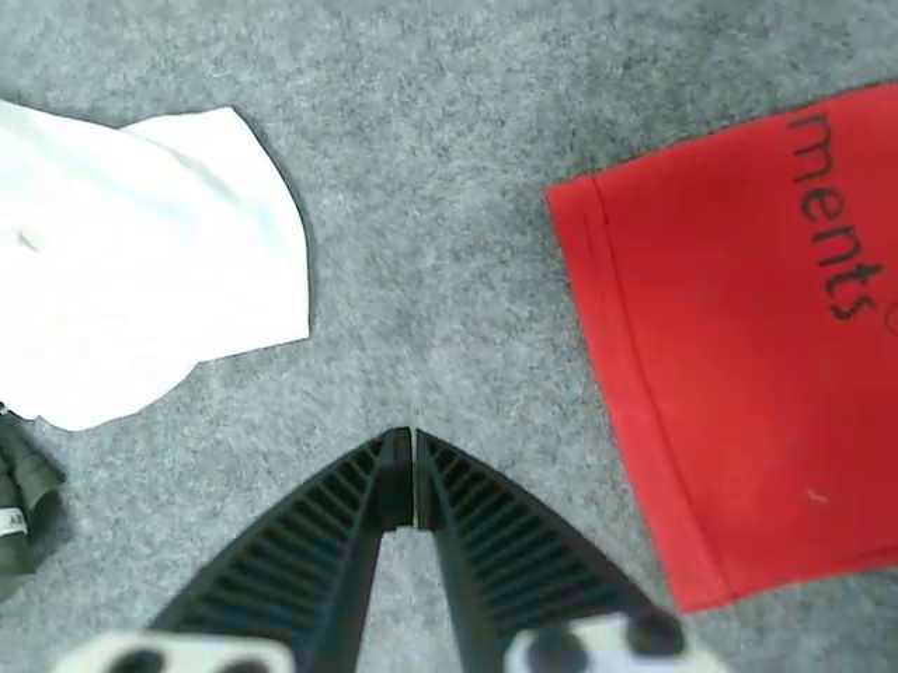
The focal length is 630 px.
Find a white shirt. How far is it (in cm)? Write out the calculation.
Position in the image: (141, 265)
Edge pixels: (155, 118), (155, 400)
Size in pixels = 400 − 118 = 282 px
Real size ≈ 11.2 cm
Depth = focal length × real size ÷ size in pixels = 630 × 11.2 ÷ 282 = 25.0 cm
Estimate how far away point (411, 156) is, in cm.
23.7
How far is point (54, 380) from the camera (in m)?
0.256
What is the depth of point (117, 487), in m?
0.265
